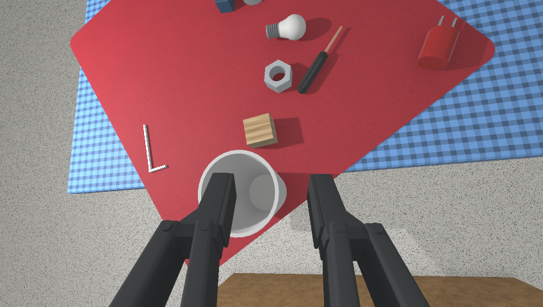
the surface at 354,43 distance from viewpoint: 277mm.
the nut seen at 275,70 distance from viewpoint: 288mm.
the surface at 255,45 distance from viewpoint: 310mm.
the cube seen at 225,6 distance from viewpoint: 318mm.
the cup seen at 248,189 distance from viewpoint: 272mm.
the surface at 497,123 distance from viewpoint: 229mm.
the bulb seen at 287,28 camera depth: 275mm.
